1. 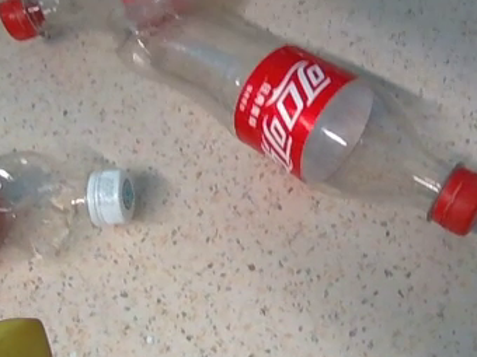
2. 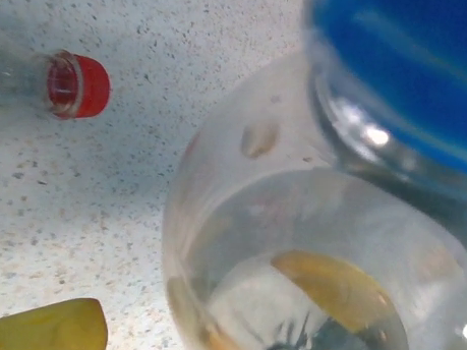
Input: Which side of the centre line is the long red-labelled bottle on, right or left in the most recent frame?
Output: left
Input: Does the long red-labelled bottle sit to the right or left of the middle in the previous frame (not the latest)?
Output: right
